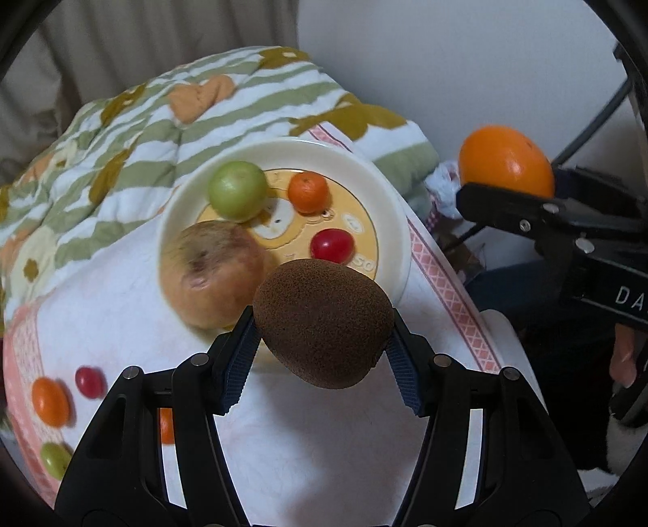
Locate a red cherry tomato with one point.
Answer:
(90, 382)

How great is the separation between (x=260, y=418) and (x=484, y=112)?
2.265 feet

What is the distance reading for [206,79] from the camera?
655 millimetres

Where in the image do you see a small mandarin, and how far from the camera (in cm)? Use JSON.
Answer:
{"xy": [307, 191], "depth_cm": 19.8}

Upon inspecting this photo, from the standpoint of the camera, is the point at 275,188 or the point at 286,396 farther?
the point at 275,188

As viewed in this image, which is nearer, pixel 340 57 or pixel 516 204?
pixel 516 204

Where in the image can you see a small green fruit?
(54,460)

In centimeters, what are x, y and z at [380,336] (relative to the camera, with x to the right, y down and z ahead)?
(2.3, 3.5, 9.2)

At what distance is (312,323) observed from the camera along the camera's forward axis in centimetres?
8.7

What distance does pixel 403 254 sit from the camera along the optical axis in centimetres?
17.6

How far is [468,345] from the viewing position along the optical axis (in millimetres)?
172

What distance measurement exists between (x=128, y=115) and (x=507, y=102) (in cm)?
111.9

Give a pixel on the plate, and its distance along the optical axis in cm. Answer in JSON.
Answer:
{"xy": [389, 219], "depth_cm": 19.9}

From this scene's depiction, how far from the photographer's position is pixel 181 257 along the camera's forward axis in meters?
0.130

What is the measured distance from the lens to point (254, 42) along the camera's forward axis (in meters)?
0.918

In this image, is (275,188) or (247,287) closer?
(247,287)

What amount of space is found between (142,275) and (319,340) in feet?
0.651

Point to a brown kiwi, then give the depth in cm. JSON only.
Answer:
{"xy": [324, 324], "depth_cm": 8.6}

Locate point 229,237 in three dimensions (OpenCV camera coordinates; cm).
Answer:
(-5.6, -0.6, 14.2)

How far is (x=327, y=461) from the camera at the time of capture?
0.137m

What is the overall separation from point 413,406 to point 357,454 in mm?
130

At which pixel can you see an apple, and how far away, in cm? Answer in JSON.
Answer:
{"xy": [210, 274], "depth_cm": 12.5}

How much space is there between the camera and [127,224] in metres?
0.388
